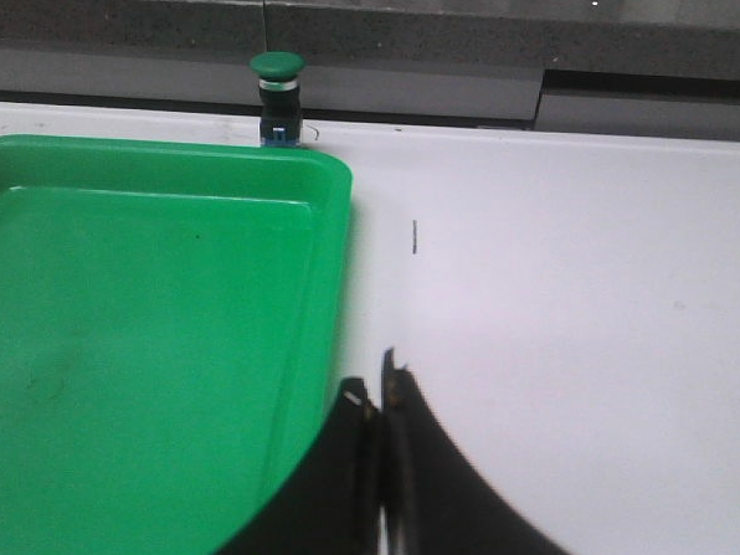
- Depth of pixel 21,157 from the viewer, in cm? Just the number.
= 41
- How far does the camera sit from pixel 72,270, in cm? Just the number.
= 35
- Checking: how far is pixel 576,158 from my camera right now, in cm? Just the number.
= 48
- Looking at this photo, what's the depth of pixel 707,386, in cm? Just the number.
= 30
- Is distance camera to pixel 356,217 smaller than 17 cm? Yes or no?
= No
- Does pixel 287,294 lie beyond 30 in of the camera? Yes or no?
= No
